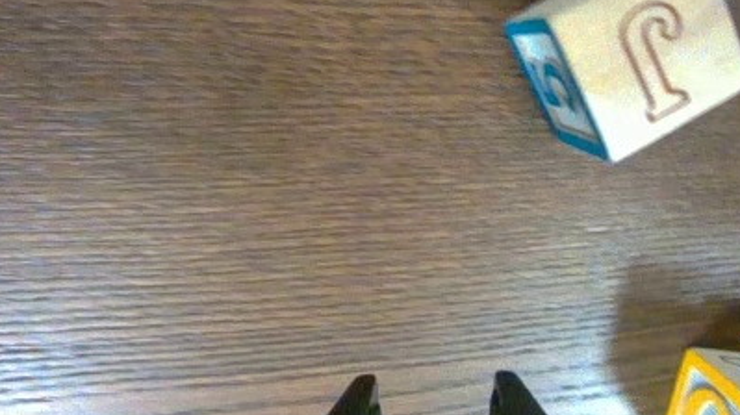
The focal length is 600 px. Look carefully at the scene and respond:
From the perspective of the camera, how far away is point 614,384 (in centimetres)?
15.1

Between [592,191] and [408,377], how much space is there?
6.3 cm

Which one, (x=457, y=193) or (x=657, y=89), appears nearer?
(x=657, y=89)

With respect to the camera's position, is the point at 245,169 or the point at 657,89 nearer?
the point at 657,89

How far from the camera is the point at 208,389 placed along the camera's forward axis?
0.148 m

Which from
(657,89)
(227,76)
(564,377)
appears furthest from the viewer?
(564,377)

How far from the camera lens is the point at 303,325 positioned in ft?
0.473

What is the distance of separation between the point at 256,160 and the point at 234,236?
0.018 m

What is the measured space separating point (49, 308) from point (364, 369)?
0.234 feet

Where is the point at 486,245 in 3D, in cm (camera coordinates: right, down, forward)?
(2.8, 0.9, 14.1)

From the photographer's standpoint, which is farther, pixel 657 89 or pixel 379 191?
pixel 379 191

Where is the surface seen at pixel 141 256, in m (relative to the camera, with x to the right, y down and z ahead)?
(-0.049, 0.011, 0.139)

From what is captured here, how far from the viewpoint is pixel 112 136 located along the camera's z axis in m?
0.132

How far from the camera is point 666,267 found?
0.470 feet

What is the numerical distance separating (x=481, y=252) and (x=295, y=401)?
0.057 m

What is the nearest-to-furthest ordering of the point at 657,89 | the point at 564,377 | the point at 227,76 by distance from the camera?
the point at 657,89 → the point at 227,76 → the point at 564,377

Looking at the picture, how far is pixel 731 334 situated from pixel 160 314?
0.466 ft

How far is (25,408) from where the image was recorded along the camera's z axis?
0.147 metres

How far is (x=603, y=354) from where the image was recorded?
0.488 ft

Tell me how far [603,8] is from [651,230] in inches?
2.56

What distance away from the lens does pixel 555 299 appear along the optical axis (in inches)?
5.69

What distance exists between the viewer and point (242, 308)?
143 millimetres

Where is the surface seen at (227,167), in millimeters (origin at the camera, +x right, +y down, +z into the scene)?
(-30, -9, 135)
